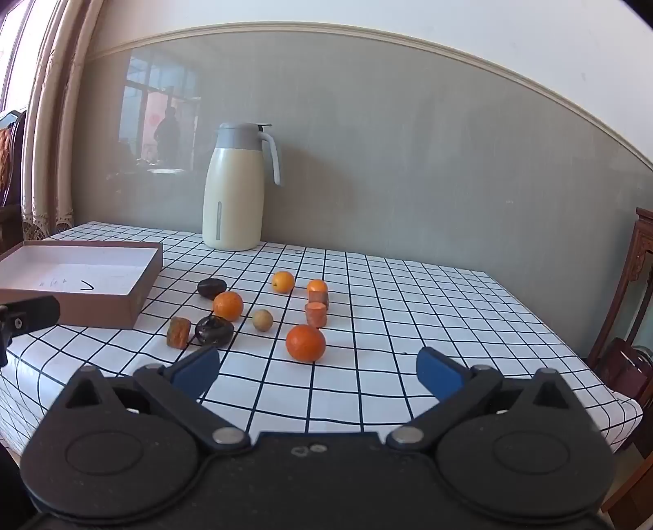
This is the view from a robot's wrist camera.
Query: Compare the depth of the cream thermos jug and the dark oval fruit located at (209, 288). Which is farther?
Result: The cream thermos jug.
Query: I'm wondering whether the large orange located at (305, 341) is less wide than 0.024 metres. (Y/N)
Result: N.
